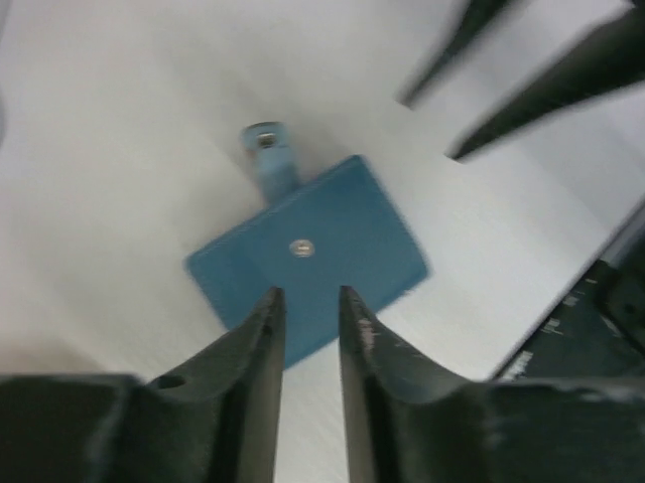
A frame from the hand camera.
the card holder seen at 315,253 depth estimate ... 8.7 inches
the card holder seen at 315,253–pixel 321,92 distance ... 4.0 inches
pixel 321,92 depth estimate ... 10.1 inches
